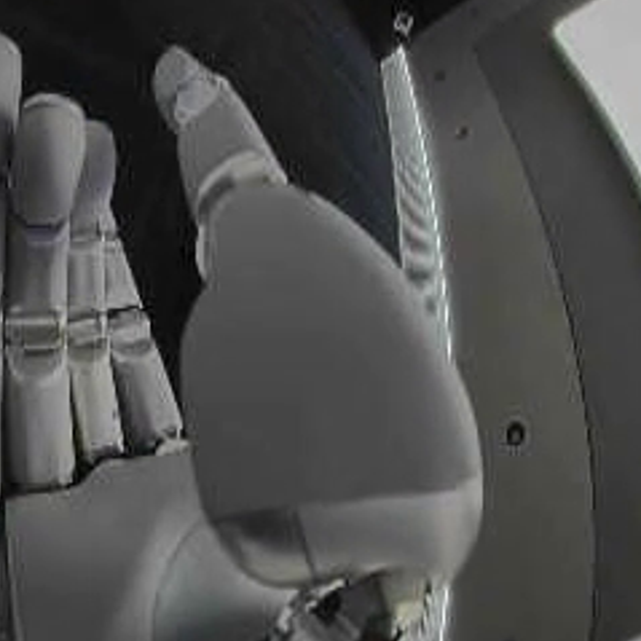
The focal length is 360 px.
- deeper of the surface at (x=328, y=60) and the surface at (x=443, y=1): the surface at (x=443, y=1)
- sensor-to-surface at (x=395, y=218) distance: 218 centimeters
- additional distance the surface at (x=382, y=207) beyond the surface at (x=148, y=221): 127 centimeters
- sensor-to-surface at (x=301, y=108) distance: 146 centimeters
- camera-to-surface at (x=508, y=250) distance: 174 centimeters
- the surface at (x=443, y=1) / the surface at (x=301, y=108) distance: 185 centimeters
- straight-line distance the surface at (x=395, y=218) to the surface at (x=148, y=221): 169 centimeters
